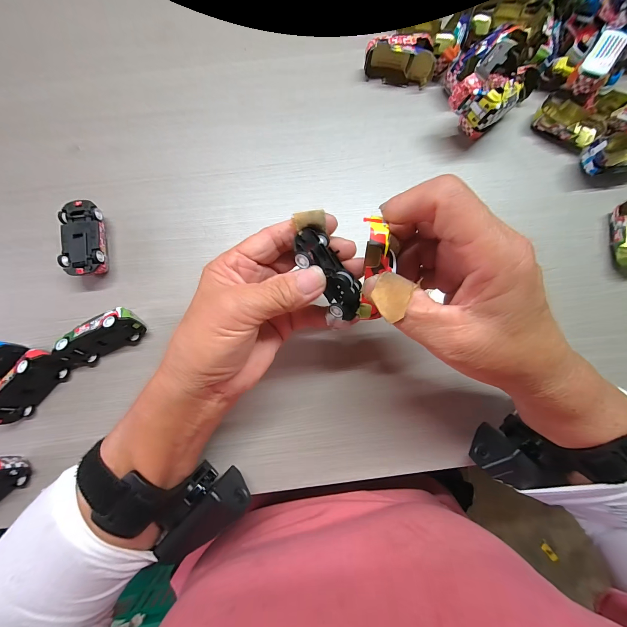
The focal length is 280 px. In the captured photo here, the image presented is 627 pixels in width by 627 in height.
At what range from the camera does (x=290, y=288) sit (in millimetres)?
159

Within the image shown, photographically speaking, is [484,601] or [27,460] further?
[27,460]

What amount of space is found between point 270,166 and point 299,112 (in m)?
0.06

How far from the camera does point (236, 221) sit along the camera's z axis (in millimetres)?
259

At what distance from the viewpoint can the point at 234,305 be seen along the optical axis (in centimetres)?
14.6

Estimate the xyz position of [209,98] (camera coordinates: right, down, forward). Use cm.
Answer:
(-10.4, -21.5, 27.7)

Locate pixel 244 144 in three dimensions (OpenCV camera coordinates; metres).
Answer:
(-0.067, -0.164, 0.269)

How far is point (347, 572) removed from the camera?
17.4 centimetres

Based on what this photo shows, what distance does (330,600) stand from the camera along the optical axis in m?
0.16

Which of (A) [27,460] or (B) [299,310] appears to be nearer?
(B) [299,310]

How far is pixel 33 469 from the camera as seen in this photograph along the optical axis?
225 mm

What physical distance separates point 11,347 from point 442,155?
415mm

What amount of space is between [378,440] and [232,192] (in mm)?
261

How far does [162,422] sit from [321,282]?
0.404ft

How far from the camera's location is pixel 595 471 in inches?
6.60

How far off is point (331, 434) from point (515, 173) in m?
0.31

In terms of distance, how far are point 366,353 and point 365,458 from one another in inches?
3.49

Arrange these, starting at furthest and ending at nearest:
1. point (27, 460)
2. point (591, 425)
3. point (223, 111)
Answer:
point (223, 111) → point (27, 460) → point (591, 425)

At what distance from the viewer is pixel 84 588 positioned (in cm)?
16.8

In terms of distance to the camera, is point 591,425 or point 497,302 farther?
point 591,425

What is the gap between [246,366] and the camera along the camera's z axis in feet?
0.56

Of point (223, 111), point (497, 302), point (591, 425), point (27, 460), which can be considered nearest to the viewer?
point (497, 302)

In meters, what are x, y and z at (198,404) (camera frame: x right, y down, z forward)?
(-0.070, 0.055, 0.167)
